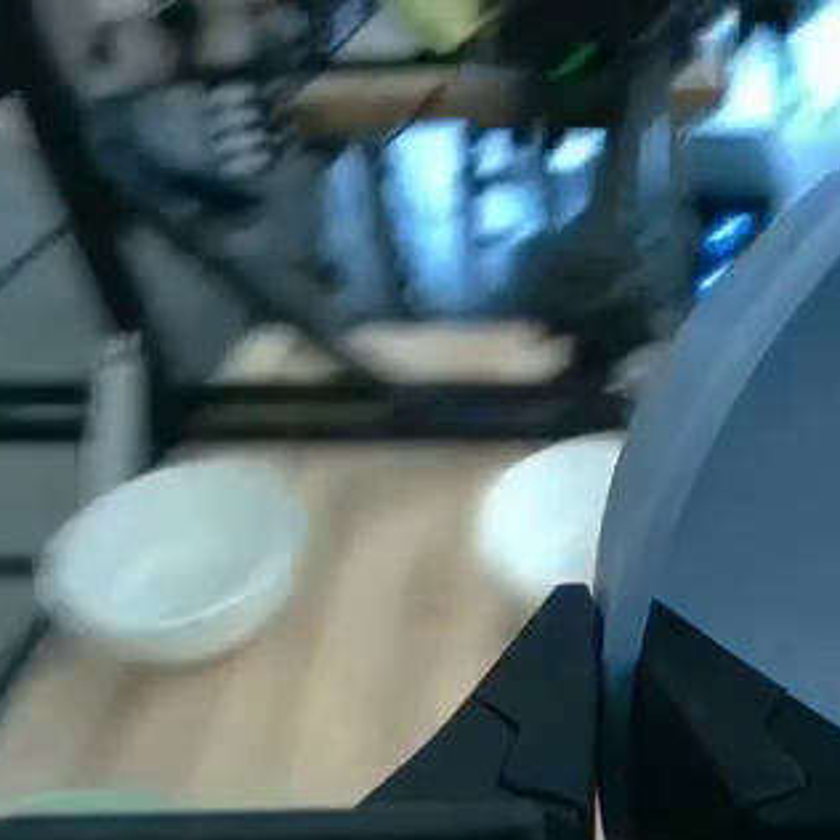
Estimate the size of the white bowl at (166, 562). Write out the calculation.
Real size ≈ 15.6 cm
Opposite edges: (46, 609), (306, 523)
Size in pixels = √((306 − 46)² + (609 − 523)²) = 274 px
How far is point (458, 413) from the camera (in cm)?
71.3
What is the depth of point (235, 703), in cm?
52.6
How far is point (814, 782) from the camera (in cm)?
6.2
